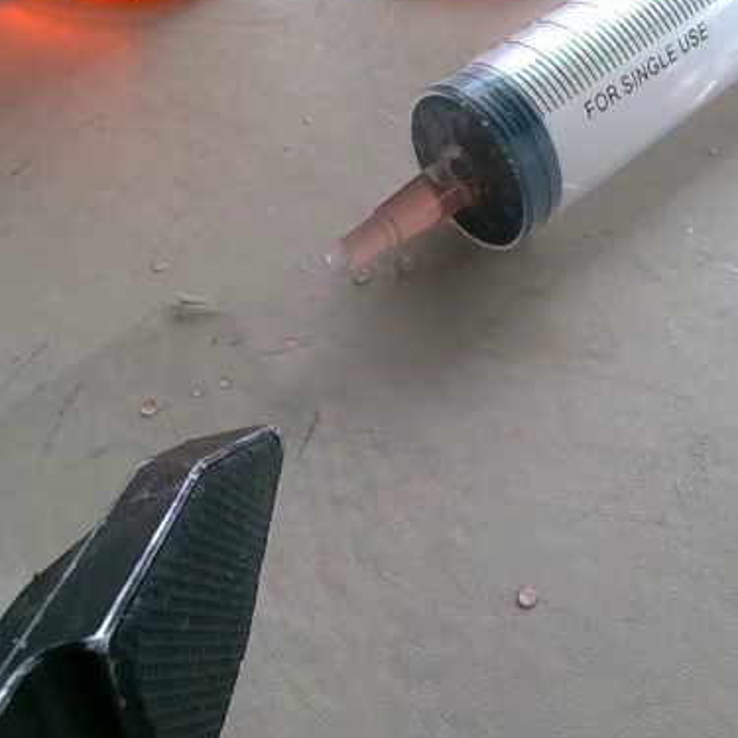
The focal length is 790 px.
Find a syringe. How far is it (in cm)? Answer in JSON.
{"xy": [518, 132], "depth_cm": 15.3}
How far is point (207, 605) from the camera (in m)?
0.077
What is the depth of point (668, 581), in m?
0.142
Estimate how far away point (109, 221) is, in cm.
18.7
